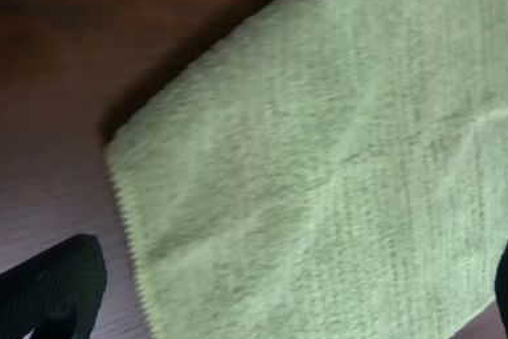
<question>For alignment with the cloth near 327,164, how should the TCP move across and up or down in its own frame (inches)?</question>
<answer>right by 0.6in, down by 1.9in</answer>
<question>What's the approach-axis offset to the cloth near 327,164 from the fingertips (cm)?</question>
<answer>roughly 10.9cm</answer>
